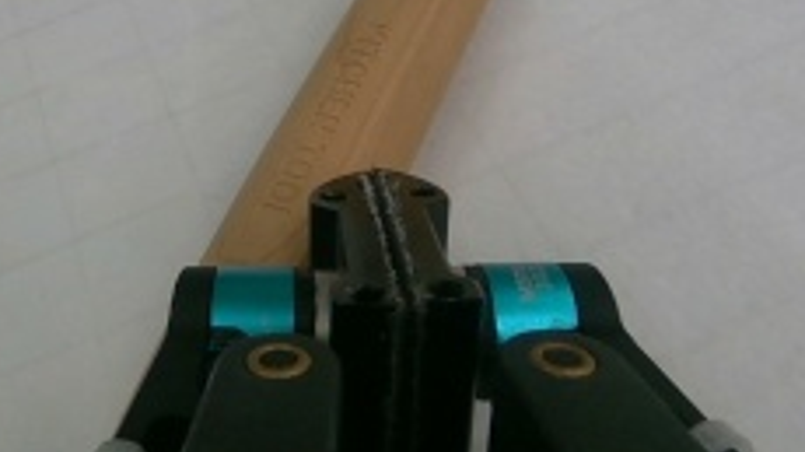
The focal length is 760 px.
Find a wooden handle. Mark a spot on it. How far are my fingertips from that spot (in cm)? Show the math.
Where the fingertips would meet: pixel (353, 253), depth ~ 11.2 cm
Wooden handle: pixel (358, 113), depth ~ 11.6 cm
Forward = object depth - fingertip depth = 11.6 - 11.2 = 0.4 cm
Right of the fingertips ~ 0.1 cm
Down from the fingertips ~ -2.1 cm
Distance = sqrt(forward**2 + right**2 + down**2) = sqrt(0.4**2 + 0.1**2 + (-2.1)**2) = 2.1 cm
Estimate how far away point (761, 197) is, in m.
0.116
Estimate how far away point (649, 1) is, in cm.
14.2
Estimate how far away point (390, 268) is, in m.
0.078
